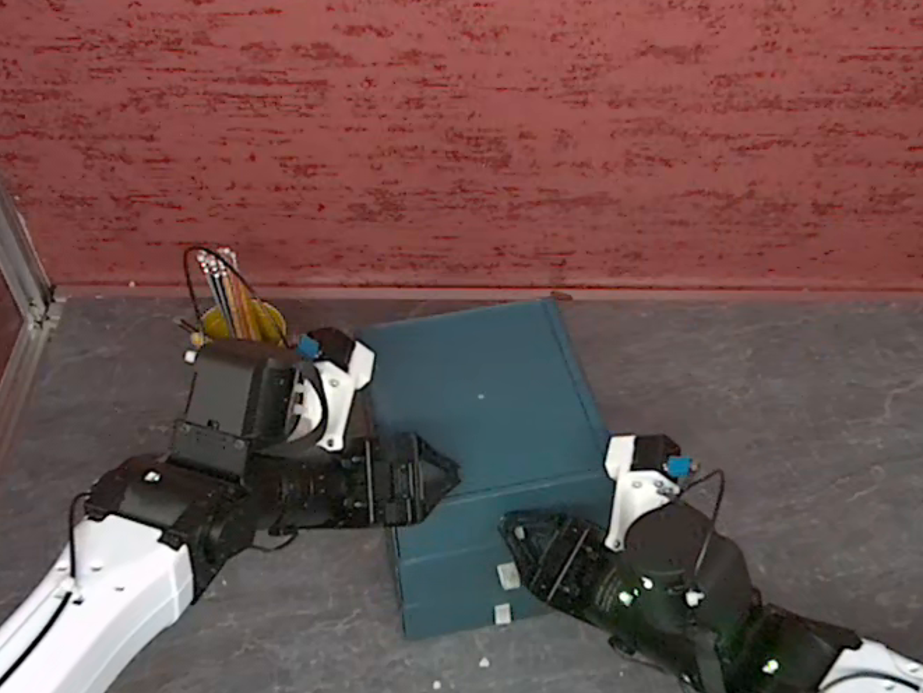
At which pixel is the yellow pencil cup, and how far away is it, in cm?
(257, 322), 106.7 cm
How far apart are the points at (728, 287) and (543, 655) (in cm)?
56.1
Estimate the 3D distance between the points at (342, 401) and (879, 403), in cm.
68.4
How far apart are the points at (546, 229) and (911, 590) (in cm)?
55.8
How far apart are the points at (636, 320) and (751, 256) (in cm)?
16.4
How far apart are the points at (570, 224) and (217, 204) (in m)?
0.412
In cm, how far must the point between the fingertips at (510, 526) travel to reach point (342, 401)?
17.4
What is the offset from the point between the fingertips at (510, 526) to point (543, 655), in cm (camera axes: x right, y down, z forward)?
3.6, 13.8, 13.1
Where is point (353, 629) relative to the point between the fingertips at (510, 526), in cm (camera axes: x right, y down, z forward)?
-14.2, 11.8, 14.8
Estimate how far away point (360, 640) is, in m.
0.949
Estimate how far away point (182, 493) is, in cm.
58.2
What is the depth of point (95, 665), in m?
0.508
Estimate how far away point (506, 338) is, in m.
0.898
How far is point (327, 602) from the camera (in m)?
0.976
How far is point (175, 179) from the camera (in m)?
1.140
